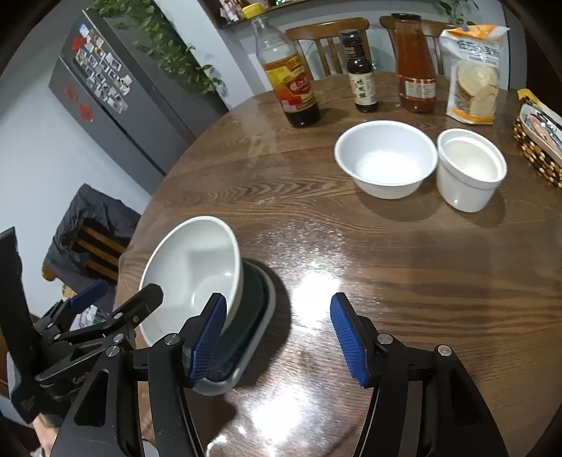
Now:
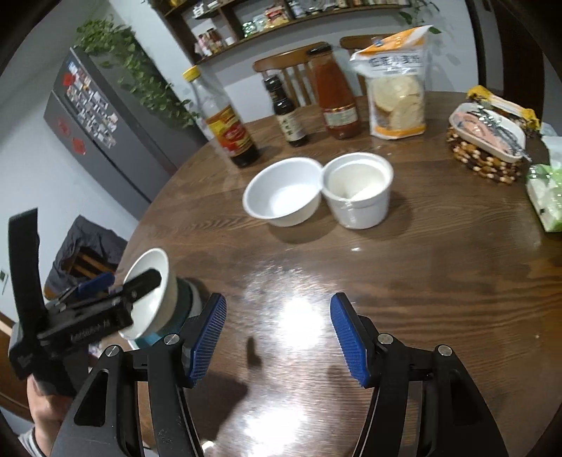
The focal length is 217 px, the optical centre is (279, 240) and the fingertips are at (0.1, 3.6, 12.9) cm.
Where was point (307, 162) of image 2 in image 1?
[404, 127]
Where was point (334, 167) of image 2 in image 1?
[445, 139]
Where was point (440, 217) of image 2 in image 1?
[524, 211]
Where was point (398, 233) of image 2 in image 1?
[497, 222]
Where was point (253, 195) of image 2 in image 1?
[344, 154]
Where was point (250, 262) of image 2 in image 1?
[337, 239]
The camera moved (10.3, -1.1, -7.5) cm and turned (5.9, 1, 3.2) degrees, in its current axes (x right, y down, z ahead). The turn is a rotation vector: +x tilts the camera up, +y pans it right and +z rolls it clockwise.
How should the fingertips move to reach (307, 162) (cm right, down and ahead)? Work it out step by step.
Same point in image 1: (404, 127)
Lens distortion: too large to triangulate
Depth ≈ 29.6 cm
Right of the camera ≈ 4.0 cm
Down from the camera ≈ -11.3 cm
Offset = (right, down, depth) - fingertips = (4.0, -11.3, 29.6) - (0.1, 3.6, 12.9) = (3.9, -14.9, 16.7) cm
Between the fingers? no
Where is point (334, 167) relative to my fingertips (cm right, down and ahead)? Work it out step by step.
Same point in image 1: (445, 139)
Lens distortion: too large to triangulate
Depth ≈ 25.4 cm
Right of the camera ≈ 6.9 cm
Down from the camera ≈ -9.2 cm
Offset = (right, down, depth) - fingertips = (6.9, -9.2, 25.4) - (0.1, 3.6, 12.9) = (6.8, -12.8, 12.5) cm
Between the fingers? no
